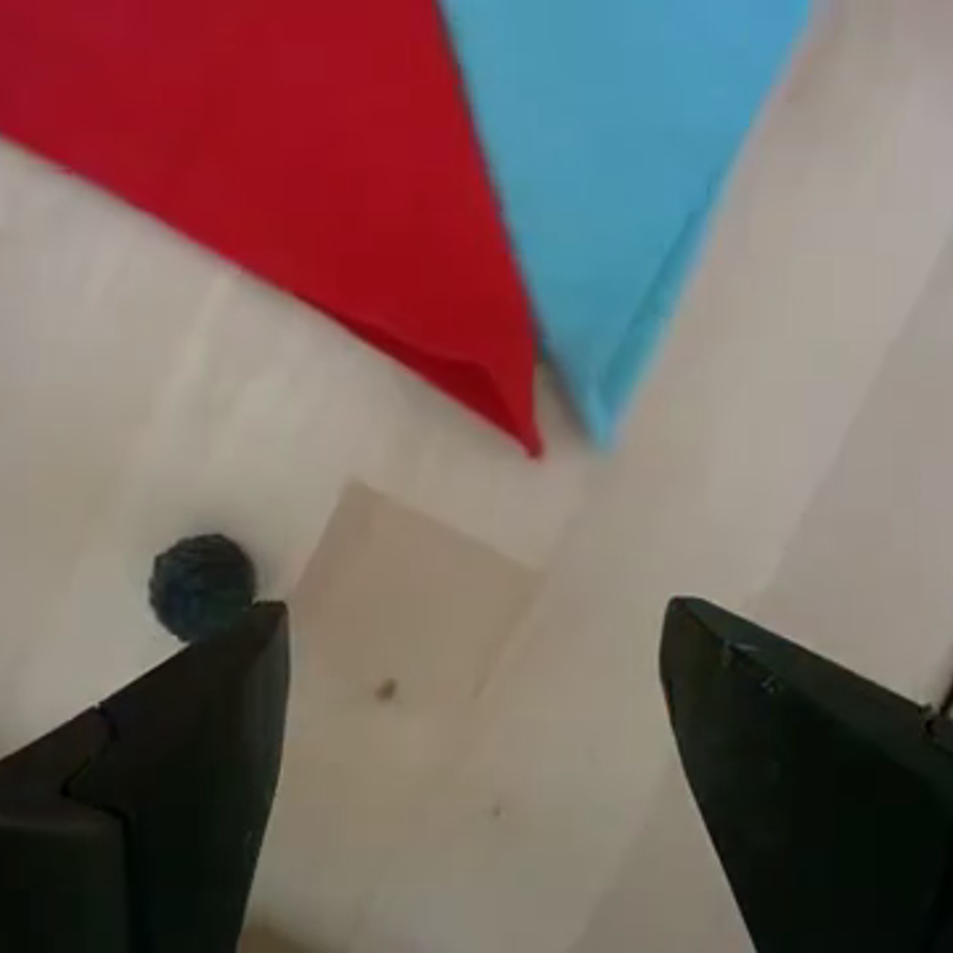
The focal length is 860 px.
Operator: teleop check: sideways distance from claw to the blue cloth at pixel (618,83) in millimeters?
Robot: 40 mm to the right
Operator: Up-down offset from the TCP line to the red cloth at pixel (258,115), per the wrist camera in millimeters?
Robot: 67 mm up
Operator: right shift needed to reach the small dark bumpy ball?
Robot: nope
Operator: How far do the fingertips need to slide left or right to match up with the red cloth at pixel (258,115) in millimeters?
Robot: 35 mm to the left
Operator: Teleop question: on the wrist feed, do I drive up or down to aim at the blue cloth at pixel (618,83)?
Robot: up
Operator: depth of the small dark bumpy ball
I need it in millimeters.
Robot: 179 mm
